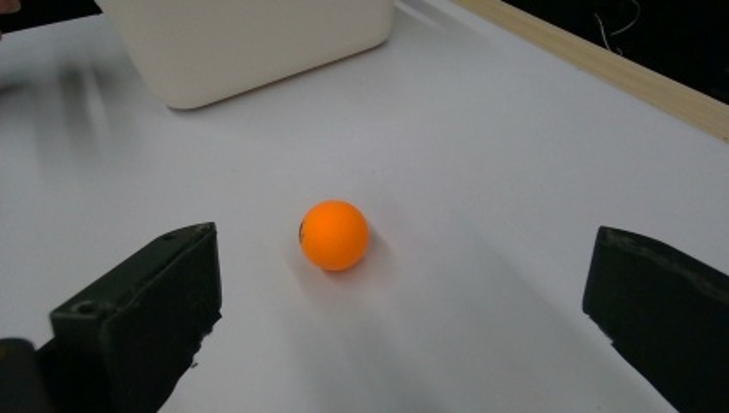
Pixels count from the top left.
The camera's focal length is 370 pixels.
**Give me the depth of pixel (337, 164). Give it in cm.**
27.6 centimetres

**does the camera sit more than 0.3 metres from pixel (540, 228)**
no

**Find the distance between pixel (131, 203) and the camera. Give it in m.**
0.259 metres

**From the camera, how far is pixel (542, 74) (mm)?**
341 millimetres

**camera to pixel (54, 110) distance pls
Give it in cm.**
33.0 centimetres

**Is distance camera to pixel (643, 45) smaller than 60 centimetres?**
no

